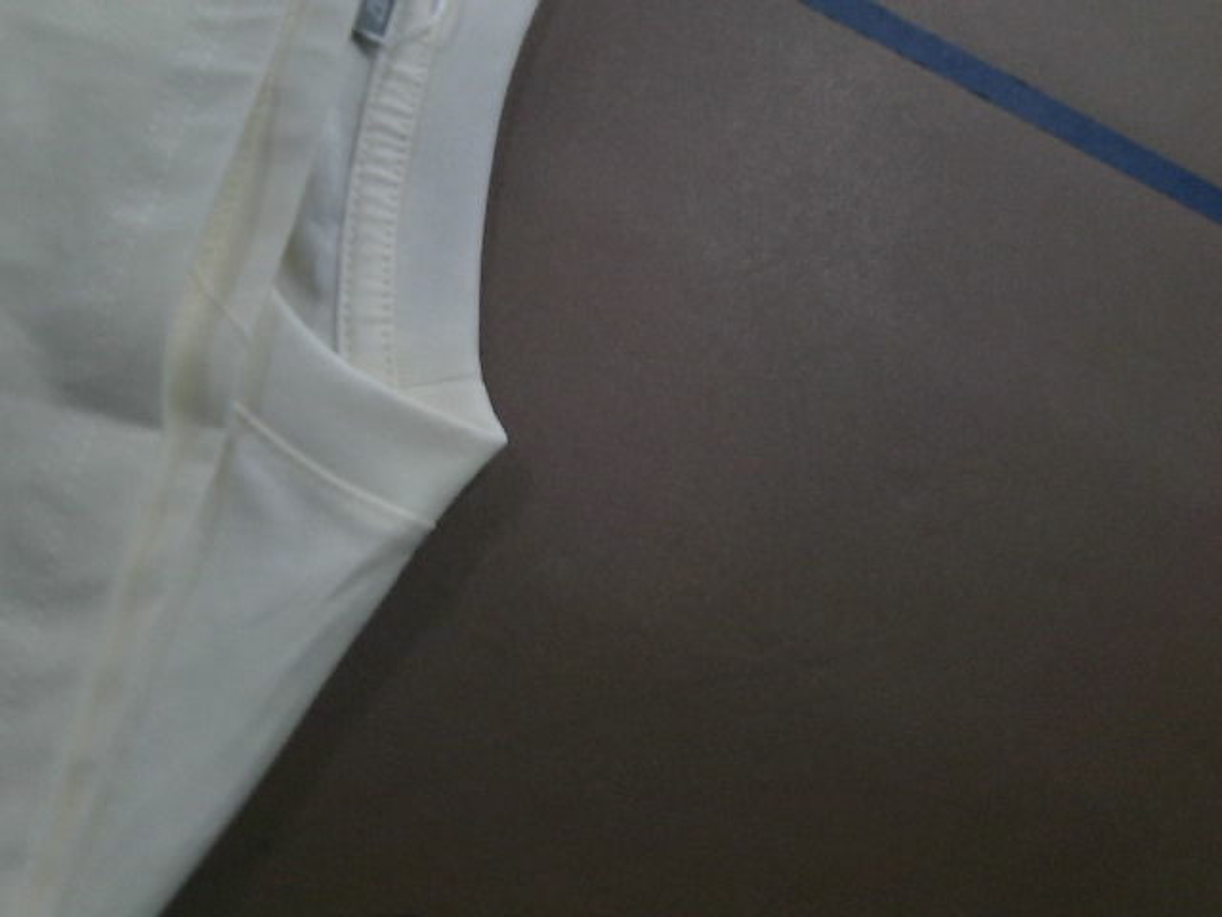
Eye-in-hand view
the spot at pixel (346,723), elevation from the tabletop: 0.0 centimetres
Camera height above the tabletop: 18.1 centimetres
